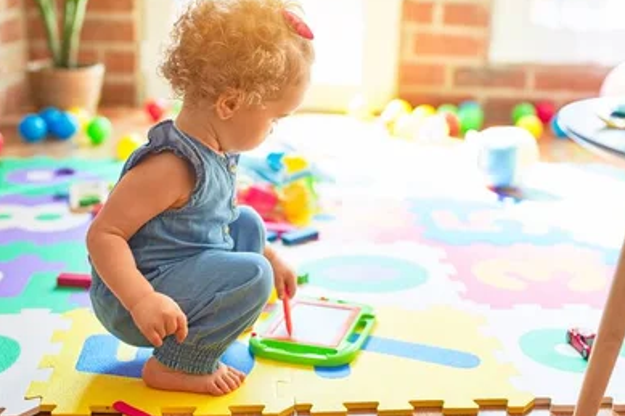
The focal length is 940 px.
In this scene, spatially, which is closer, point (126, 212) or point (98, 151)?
point (126, 212)

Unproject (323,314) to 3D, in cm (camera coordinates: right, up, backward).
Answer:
(2, -16, -138)

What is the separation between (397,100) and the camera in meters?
2.72

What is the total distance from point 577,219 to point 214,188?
3.23ft

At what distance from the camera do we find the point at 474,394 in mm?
1165

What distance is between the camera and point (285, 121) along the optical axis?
2731mm

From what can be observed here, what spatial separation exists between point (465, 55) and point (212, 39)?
1771mm

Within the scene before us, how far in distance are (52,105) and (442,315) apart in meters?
1.60

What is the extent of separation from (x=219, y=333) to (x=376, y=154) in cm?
128

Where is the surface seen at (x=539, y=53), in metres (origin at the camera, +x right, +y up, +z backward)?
(0.66, 0.45, -2.73)

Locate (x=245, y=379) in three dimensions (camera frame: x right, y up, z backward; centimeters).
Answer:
(-9, -22, -120)

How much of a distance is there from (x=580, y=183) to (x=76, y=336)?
1280 millimetres

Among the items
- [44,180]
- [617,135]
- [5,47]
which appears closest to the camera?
[617,135]

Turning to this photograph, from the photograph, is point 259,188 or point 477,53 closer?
point 259,188

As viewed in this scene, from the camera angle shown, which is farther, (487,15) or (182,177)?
(487,15)

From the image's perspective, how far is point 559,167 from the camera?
227cm

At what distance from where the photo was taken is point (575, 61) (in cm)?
273

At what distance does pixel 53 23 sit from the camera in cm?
260

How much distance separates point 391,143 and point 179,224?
1.40 metres

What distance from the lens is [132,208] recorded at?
109 cm

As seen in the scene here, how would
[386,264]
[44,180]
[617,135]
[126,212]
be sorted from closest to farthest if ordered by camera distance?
1. [617,135]
2. [126,212]
3. [386,264]
4. [44,180]

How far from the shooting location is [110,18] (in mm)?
2814

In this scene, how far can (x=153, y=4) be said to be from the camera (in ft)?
9.19
